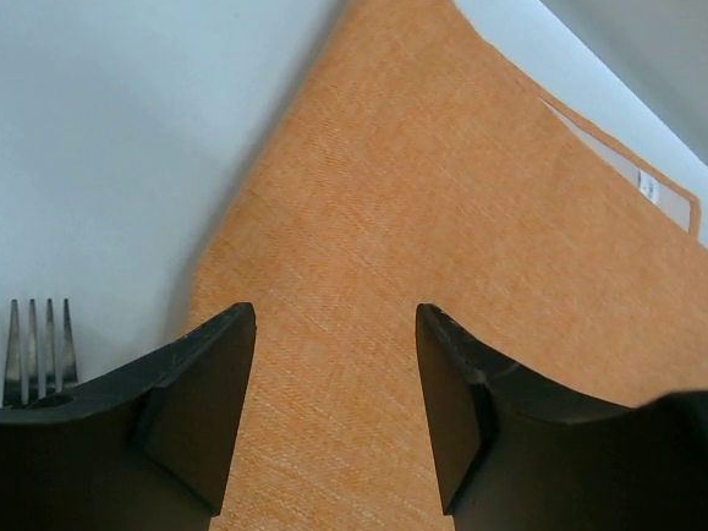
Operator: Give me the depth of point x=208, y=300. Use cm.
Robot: 23.1 cm.
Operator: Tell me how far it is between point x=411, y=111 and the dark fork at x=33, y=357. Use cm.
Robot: 24.1 cm.
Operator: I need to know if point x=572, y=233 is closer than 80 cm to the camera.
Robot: Yes.
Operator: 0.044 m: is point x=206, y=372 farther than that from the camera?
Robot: Yes.
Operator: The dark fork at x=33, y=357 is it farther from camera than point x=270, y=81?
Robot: No.
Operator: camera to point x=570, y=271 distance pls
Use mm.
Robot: 352 mm.
